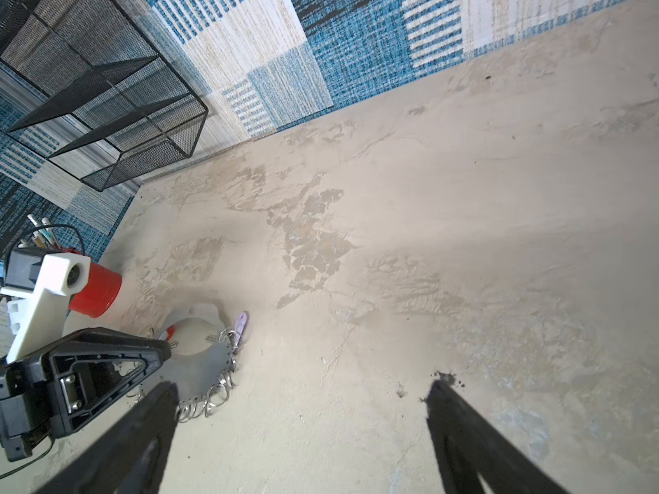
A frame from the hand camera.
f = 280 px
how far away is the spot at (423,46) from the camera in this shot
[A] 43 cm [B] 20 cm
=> A
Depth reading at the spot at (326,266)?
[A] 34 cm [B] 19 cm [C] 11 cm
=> A
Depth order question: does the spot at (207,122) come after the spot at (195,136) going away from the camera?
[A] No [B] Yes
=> B
